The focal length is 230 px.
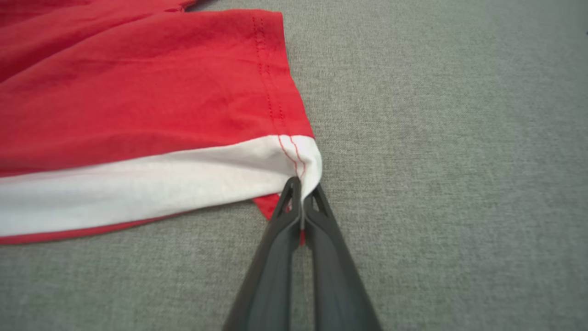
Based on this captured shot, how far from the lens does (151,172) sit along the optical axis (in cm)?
10.6

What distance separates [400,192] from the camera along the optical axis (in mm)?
104

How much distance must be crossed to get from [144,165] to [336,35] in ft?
0.50

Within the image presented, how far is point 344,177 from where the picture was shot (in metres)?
0.11

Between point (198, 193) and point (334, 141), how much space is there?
70 mm

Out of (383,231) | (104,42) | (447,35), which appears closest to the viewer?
(383,231)

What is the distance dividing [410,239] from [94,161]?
0.15m

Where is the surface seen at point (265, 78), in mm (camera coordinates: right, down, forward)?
(-17, -51, 134)

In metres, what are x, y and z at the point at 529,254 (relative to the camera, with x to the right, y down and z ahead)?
(0.099, 0.038, 0.091)

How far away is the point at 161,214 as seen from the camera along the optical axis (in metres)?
0.10

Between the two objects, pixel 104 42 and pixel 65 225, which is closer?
pixel 65 225

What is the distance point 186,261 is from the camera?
9.2 centimetres

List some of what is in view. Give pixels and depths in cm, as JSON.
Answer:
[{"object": "red shorts", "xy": [137, 92], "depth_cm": 12.5}]

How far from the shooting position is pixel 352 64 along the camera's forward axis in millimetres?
147

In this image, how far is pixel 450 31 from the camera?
173 mm

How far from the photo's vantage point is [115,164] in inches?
4.24

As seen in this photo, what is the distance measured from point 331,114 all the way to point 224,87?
62 mm

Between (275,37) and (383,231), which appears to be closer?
(383,231)
